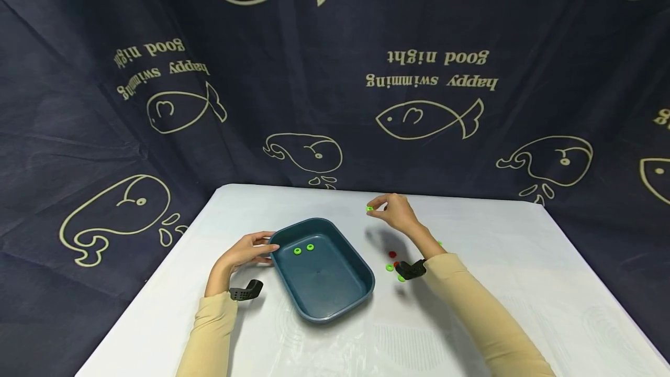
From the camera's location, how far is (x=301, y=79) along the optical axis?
49.1 cm

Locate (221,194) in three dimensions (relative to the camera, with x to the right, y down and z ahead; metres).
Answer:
(-0.360, 0.019, 0.778)

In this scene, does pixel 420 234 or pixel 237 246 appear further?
pixel 237 246

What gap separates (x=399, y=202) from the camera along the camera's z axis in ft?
1.624

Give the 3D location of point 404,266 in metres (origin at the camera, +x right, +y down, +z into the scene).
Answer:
(0.129, 0.159, 0.452)

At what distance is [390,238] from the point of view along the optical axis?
2.068 feet

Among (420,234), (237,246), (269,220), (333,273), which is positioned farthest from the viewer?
(269,220)

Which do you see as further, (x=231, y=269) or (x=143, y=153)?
(x=143, y=153)

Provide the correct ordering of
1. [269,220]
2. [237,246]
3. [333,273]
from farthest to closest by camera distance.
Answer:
[269,220]
[333,273]
[237,246]

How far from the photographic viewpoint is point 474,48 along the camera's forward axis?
1.420ft

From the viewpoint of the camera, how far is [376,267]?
562 mm

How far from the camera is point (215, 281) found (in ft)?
1.411

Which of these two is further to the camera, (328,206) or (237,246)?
(328,206)

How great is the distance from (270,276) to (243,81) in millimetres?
486

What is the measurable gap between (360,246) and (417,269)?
0.648ft

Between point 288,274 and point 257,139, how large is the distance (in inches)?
15.50

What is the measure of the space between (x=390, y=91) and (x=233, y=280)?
560mm

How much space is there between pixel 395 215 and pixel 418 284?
189 millimetres

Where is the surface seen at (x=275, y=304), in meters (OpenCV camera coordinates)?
(-0.122, 0.263, 0.502)

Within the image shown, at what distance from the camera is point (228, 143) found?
27.83 inches

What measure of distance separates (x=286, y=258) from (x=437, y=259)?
0.343m

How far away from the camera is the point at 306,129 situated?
58.6cm

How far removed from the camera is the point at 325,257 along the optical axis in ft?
1.913
